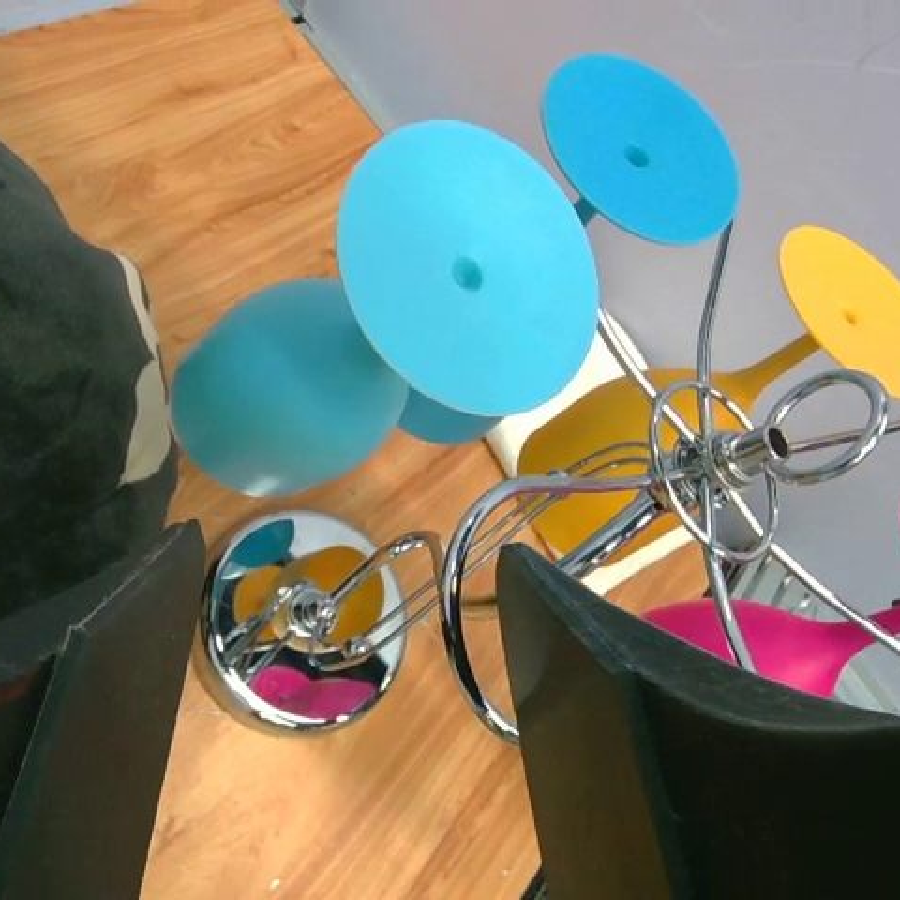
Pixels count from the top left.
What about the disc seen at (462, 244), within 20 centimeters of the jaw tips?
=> Yes
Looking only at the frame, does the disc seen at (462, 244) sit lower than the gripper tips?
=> No
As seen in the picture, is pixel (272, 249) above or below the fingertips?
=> Above
